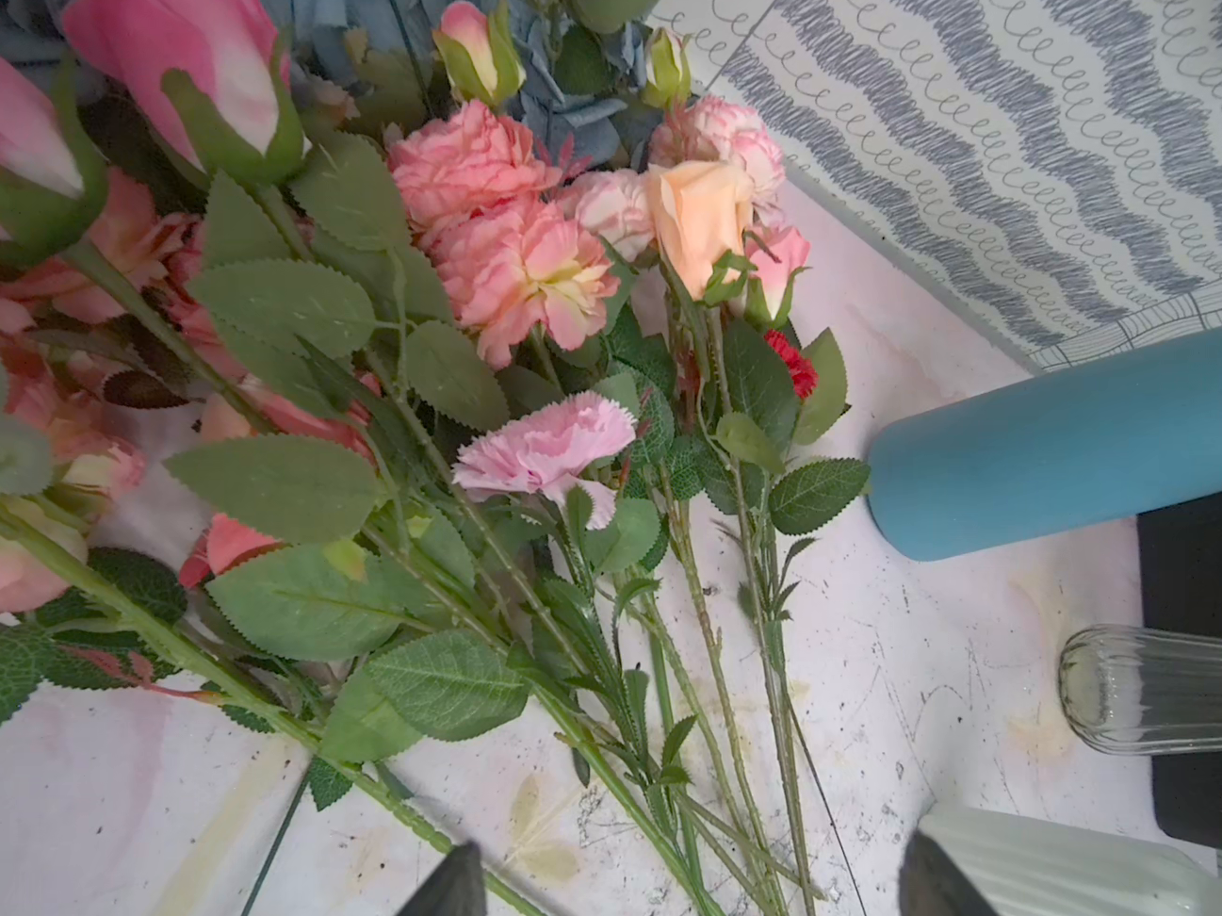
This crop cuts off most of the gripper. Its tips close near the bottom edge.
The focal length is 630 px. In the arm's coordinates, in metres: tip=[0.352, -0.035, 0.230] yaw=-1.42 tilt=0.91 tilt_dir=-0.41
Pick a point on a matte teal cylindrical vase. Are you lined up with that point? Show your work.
Matte teal cylindrical vase: pixel (1131, 433)
Going straight down, the gripper lands at: (409, 766)
Error right in the image: about 0.290 m
Error up in the image: about 0.144 m
Image right, in the arm's axes = (cos(yaw), sin(yaw)) = (cos(-1.42), sin(-1.42)) = (0.150, -0.989)
Image up, in the arm's axes = (-sin(yaw), cos(yaw)) = (0.989, 0.150)
Move = error right * image right + error up * image up = 0.290 * (0.150, -0.989) + 0.144 * (0.989, 0.150) = (0.186, -0.265) m
New position = tip + move = (0.352, -0.035) + (0.186, -0.265) = (0.538, -0.300) m
Length of the move = sqrt(0.186^2 + (-0.265)^2) = 0.324 m
Lined up (within 0.02 m)? 0.324 >= 0.02, so no
